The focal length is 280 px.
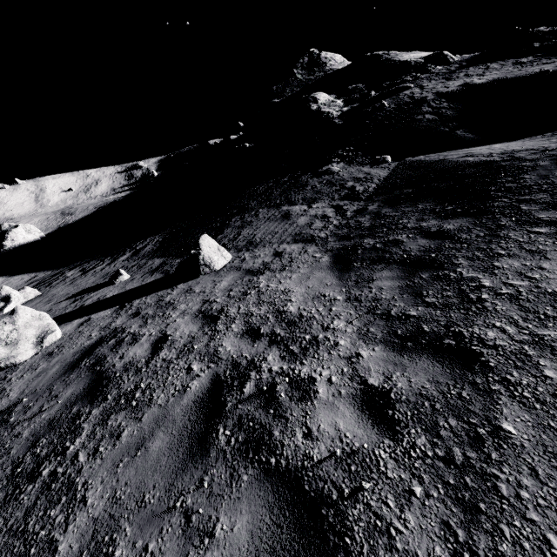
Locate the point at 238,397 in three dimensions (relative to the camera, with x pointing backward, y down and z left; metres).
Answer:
(-3.43, 1.46, 0.49)

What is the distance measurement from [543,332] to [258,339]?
3455 millimetres

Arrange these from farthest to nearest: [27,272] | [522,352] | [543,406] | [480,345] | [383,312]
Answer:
[27,272]
[383,312]
[480,345]
[522,352]
[543,406]

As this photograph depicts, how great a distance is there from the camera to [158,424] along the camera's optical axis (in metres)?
3.41

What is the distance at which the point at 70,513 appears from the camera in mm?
2766

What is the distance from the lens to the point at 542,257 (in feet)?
12.7

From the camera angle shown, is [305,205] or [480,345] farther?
[305,205]

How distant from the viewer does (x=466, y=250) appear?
4695 millimetres

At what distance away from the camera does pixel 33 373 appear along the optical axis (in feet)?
19.2

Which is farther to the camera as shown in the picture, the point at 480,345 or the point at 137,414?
the point at 137,414

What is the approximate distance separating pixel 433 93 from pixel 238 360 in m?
24.9

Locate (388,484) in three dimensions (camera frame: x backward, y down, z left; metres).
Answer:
(-2.16, 1.60, -0.85)

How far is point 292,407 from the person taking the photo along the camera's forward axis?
10.0 feet

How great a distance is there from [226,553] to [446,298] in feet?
12.0

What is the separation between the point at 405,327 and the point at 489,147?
12.2 m

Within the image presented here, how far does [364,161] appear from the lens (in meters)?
15.7

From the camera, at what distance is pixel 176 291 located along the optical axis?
26.2 ft

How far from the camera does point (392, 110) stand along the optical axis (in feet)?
68.1

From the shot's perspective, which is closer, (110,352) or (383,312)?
(383,312)

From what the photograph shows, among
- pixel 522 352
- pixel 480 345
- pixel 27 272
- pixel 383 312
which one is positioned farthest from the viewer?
pixel 27 272

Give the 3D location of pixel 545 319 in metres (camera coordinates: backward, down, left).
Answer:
(-2.99, 0.44, -2.86)

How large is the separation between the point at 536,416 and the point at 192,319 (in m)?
5.28

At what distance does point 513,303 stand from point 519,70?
24840 millimetres
